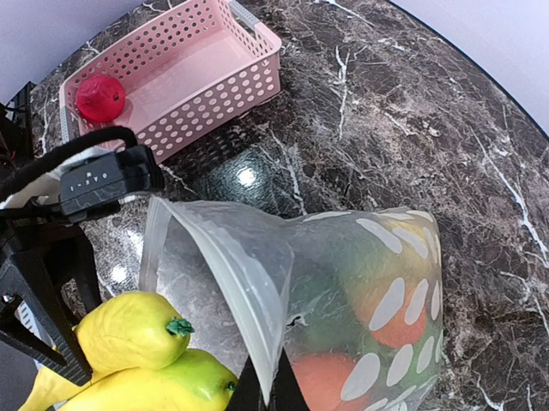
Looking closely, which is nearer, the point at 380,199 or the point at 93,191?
the point at 93,191

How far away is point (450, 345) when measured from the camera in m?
0.249

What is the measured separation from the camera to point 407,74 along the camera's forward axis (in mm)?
359

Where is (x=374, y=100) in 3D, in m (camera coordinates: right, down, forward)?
(0.142, -0.139, 0.353)

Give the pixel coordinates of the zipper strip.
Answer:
(227, 282)

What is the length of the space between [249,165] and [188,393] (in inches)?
11.40

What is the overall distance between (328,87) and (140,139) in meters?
0.249

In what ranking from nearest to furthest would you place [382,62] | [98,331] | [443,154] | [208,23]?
[98,331], [443,154], [382,62], [208,23]

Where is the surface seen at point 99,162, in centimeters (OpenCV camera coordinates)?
(-7.8, -2.1, 12.1)

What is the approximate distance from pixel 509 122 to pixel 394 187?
22.8cm

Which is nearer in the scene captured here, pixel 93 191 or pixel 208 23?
pixel 93 191

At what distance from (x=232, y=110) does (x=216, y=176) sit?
0.086m

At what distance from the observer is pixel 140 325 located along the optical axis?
8.7 cm

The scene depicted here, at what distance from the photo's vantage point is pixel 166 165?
1.214 ft

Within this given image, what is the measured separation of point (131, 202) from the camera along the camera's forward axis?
0.362m

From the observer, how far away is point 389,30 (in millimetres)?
391

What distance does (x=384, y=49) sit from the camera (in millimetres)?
379

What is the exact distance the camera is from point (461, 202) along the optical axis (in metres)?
0.294
